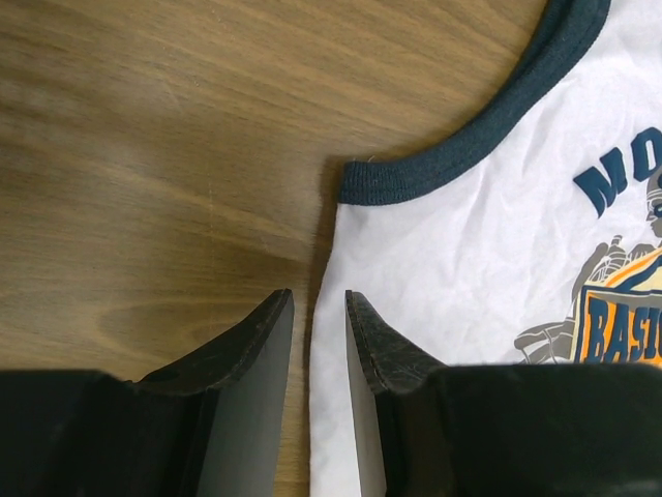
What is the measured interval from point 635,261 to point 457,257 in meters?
0.114

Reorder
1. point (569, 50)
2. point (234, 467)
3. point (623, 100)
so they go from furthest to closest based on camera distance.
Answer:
point (623, 100)
point (569, 50)
point (234, 467)

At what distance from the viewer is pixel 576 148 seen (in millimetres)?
195

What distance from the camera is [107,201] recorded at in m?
0.141

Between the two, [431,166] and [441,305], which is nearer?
[431,166]

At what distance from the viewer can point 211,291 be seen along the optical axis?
0.523 feet

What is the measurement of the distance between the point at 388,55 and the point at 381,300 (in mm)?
102

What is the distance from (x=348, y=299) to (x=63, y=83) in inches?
4.57

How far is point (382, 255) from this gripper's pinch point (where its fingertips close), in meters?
0.042

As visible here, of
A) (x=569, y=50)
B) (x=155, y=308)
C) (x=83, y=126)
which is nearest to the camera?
(x=83, y=126)

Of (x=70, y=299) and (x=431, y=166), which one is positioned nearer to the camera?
(x=70, y=299)

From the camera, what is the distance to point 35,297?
14.1 cm

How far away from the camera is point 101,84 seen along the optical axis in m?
0.133

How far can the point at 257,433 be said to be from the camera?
8.4 cm

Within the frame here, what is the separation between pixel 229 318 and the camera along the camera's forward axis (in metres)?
0.164

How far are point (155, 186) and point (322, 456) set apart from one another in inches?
5.61

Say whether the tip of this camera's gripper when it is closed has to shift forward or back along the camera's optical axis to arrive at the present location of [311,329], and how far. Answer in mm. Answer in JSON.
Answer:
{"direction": "forward", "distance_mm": 26}

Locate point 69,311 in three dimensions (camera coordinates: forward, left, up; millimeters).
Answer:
(146, 96, -21)

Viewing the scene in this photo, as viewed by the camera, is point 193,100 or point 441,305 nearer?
point 193,100

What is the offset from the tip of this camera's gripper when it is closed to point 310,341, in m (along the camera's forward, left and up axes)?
(0.028, 0.004, -0.022)

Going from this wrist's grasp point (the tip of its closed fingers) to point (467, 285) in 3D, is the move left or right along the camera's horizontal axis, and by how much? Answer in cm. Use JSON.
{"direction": "right", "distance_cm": 7.0}

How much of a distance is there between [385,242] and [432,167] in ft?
0.124

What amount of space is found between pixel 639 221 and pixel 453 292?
11.6 centimetres

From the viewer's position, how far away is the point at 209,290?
159mm

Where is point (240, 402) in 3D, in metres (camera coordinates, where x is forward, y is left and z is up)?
(0.071, 0.016, -0.026)

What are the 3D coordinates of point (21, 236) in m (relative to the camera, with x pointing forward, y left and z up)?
(0.136, 0.106, 0.006)

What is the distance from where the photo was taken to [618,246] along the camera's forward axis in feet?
0.708
